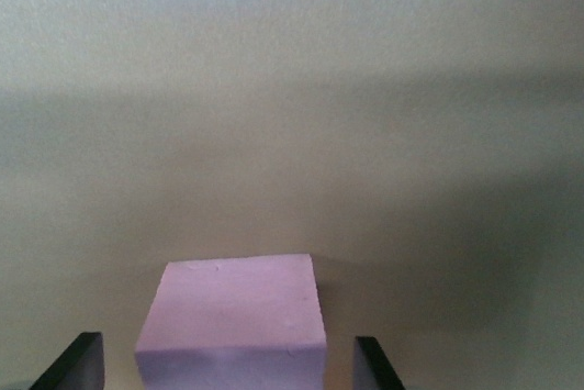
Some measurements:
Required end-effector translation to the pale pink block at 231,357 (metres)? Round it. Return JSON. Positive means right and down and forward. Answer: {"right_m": 0.00, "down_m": -0.01, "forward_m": -0.03}
